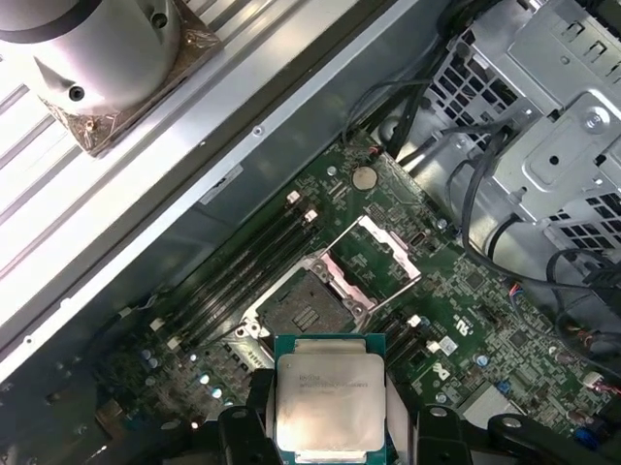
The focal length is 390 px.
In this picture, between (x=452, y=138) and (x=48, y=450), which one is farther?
(x=452, y=138)

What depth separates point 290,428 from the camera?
0.492 feet

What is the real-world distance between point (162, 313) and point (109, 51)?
20.6 centimetres

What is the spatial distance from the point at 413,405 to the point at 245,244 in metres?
0.219

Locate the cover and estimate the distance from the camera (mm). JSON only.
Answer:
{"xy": [396, 244], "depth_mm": 315}

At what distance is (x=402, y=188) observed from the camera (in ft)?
1.051

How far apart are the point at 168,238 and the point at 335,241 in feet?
0.402

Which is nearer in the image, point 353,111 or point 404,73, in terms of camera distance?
point 353,111

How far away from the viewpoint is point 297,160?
0.295m

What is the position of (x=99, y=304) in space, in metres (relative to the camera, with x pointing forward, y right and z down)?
(0.222, -0.121, 0.040)

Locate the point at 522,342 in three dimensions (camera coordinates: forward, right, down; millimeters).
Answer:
(309, 174, 86)

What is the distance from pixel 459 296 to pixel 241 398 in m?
0.195

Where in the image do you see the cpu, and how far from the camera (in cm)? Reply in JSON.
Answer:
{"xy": [331, 395], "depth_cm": 15.1}

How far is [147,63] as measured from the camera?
31.6 cm

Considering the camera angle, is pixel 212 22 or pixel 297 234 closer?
pixel 297 234

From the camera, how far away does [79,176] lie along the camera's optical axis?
0.353 metres

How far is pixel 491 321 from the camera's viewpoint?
0.311 m

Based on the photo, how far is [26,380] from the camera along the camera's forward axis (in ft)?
0.716

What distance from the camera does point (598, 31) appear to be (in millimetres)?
234
